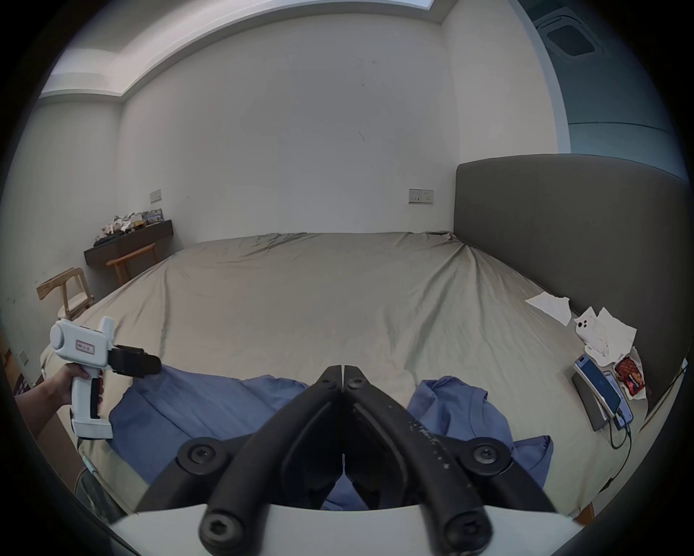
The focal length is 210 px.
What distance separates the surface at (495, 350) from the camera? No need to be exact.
From the lens, the surface at (495, 350) is about 33 centimeters away.
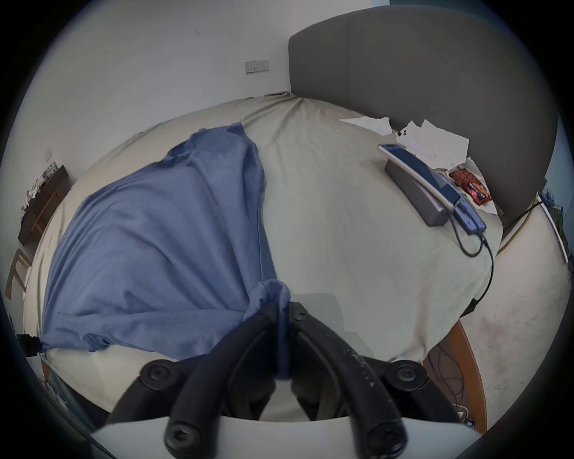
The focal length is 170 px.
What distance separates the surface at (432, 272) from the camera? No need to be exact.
From the lens, the surface at (432, 272) is about 14 centimeters away.
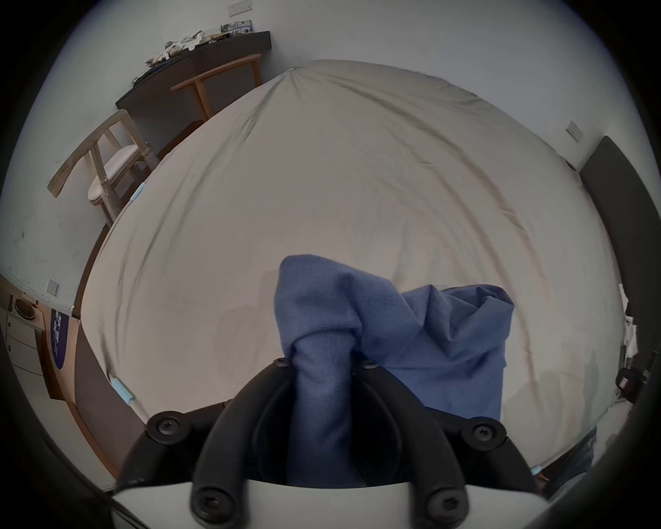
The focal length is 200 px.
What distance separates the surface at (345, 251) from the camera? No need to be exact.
From the lens, the surface at (345, 251) is about 20 centimeters away.
